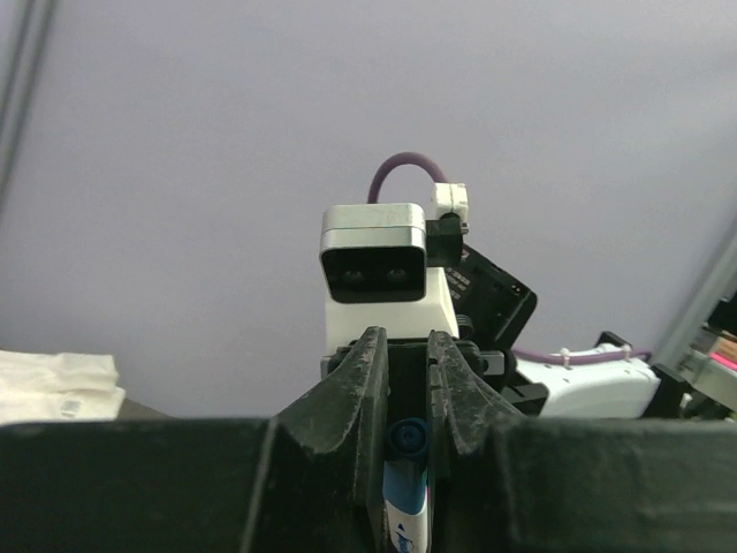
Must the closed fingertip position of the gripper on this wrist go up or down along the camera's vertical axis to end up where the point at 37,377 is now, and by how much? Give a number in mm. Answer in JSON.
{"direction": "down", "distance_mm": 118}

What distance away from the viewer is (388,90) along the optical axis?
0.693 meters

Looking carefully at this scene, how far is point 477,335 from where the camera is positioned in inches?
11.12

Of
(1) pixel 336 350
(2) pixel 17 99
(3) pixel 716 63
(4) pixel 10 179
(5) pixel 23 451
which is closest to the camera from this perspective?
(5) pixel 23 451

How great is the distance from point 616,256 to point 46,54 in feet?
2.818

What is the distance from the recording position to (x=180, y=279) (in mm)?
779

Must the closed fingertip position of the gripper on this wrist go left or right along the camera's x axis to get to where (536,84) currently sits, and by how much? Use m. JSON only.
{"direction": "right", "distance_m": 0.223}

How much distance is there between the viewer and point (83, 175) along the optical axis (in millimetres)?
755

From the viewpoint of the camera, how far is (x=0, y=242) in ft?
2.586

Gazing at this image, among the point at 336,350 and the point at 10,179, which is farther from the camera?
the point at 10,179

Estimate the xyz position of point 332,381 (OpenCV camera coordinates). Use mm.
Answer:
(-7, 21, 101)

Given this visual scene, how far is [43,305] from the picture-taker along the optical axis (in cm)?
80.7

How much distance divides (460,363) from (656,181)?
726mm

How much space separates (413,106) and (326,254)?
0.554m

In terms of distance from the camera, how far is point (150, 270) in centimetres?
78.0

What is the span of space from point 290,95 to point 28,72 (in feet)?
1.159

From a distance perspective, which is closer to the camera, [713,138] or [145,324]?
[713,138]

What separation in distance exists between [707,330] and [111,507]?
105.1 cm

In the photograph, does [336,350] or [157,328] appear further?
[157,328]

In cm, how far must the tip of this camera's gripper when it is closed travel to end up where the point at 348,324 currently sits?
7.7

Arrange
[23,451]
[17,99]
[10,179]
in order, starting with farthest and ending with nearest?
1. [10,179]
2. [17,99]
3. [23,451]

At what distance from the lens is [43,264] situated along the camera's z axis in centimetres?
79.2

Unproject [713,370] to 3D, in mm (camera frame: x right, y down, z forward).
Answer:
(679, 185, 916)

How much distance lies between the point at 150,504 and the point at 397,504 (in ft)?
0.404

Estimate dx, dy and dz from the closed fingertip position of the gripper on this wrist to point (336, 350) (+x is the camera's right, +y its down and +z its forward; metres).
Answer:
(-0.024, 0.014, 0.070)

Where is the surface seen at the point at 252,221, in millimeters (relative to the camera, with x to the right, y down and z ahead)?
(-168, -80, 750)

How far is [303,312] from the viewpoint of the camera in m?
0.775
